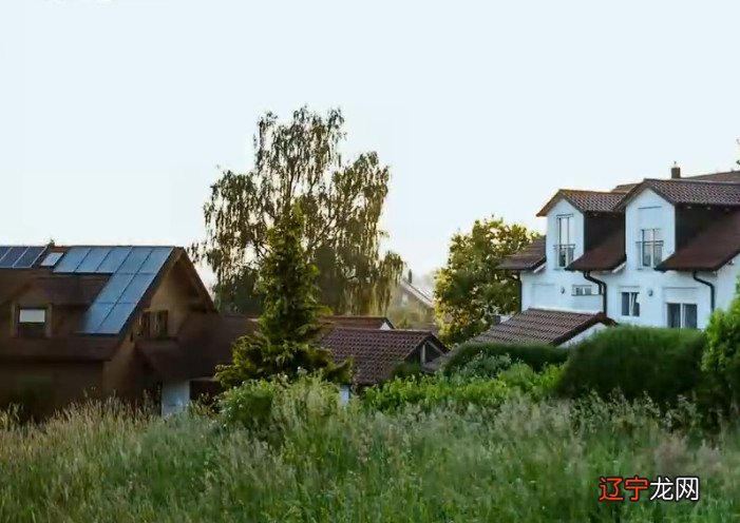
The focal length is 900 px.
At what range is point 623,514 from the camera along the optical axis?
366 centimetres

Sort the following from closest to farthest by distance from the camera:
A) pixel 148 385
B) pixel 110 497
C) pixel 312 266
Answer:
1. pixel 110 497
2. pixel 312 266
3. pixel 148 385

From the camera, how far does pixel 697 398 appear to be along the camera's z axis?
6812 mm

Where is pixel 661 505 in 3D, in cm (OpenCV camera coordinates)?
(120, 100, 369)

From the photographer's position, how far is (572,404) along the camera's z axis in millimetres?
6371

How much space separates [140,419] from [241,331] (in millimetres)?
16948

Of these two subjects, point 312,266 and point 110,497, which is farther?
point 312,266

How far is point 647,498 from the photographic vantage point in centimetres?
377

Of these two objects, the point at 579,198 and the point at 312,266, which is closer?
the point at 312,266

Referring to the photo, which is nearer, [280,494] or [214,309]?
[280,494]

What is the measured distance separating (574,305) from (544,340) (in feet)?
21.6

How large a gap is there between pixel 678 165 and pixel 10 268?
21.2 metres

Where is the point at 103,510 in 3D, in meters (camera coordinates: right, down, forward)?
(-1.39, 1.30, 4.69)

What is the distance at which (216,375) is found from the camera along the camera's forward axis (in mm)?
17594

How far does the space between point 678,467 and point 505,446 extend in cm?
95

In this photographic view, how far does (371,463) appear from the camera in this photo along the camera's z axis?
190 inches

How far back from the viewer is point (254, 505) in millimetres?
4520

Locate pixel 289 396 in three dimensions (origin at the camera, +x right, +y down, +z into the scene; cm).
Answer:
(-57, 97, 643)

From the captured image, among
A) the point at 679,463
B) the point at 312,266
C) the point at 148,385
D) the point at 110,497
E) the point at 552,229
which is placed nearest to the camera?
the point at 679,463

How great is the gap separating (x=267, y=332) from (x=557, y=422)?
13.3 metres

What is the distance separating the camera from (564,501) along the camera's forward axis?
152 inches

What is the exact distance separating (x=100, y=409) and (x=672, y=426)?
4.84 metres

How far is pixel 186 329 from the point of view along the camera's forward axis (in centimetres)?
2417
